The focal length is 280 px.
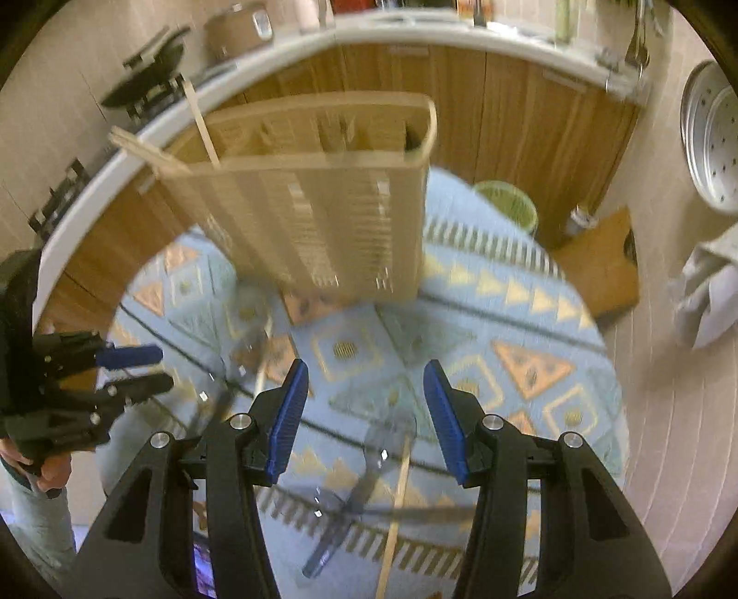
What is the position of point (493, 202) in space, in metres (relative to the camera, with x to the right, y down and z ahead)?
(0.493, -0.379, 0.982)

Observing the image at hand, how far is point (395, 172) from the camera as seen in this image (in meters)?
0.12

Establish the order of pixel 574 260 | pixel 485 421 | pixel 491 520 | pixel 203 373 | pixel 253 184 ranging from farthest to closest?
pixel 574 260, pixel 203 373, pixel 253 184, pixel 485 421, pixel 491 520

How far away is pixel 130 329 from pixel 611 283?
3.118ft

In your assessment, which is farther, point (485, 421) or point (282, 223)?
point (282, 223)

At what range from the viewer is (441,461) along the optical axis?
181mm

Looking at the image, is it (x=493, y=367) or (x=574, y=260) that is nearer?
(x=493, y=367)

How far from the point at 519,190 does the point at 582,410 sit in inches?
39.23

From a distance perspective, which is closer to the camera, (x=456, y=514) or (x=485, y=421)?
(x=485, y=421)

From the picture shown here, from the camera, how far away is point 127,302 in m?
0.29

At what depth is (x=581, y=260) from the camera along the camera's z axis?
67.8 centimetres

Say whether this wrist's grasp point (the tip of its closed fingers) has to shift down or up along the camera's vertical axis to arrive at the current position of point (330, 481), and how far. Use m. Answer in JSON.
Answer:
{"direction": "down", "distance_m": 0.100}

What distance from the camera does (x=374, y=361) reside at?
8.76 inches

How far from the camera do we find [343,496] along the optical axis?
17.6cm

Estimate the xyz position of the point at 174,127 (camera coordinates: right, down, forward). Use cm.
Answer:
(-41.3, -37.1, 42.2)

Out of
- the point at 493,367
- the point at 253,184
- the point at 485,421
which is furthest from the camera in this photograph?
the point at 493,367

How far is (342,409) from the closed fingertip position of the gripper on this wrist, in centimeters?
9.4

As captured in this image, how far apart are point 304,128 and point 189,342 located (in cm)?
22.8

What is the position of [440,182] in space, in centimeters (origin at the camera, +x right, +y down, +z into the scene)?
(8.7, -13.9, 30.8)

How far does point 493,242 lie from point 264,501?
314mm

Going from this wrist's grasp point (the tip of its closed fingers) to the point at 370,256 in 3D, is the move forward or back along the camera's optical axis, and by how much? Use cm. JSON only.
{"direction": "forward", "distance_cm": 6.0}

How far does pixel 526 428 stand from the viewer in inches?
7.16

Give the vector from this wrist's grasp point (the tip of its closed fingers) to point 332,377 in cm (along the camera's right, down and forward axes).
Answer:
(-2.8, 2.5, 9.1)

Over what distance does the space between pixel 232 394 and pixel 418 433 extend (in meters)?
0.16

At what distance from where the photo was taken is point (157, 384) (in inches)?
6.06

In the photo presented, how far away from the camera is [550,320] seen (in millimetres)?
217

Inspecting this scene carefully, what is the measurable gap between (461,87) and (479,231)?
2.564ft
